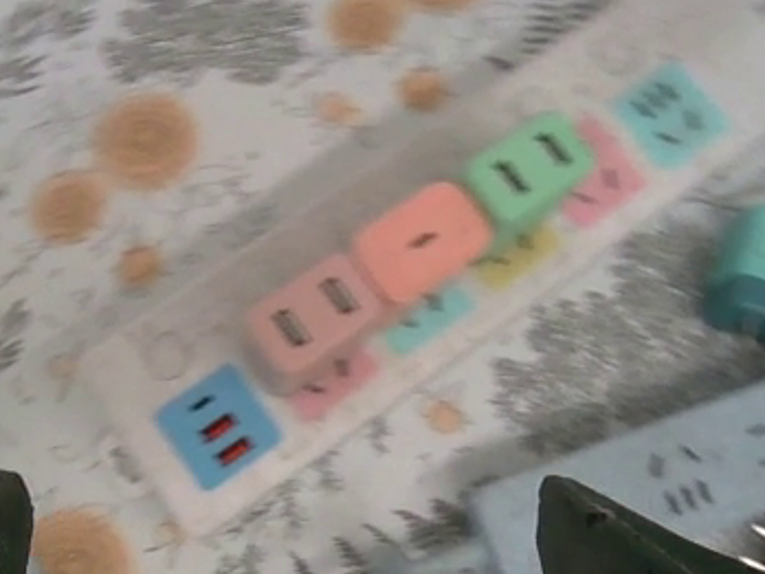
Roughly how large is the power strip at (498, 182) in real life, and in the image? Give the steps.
Physical size ≈ 29.8 cm
Endpoints: (123, 445), (751, 7)
Size in the image = √((751 - 123)² + (445 - 7)²) = 766 px
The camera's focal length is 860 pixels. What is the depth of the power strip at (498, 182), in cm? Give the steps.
Distance from the camera = focal length × physical size / size in the image = 860 × 29.8 / 766 = 33.5 cm
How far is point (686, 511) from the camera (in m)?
0.31
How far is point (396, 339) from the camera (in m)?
0.31
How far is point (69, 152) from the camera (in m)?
0.35
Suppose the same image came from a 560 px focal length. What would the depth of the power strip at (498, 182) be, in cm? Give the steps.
Distance from the camera = focal length × physical size / size in the image = 560 × 29.8 / 766 = 21.8 cm
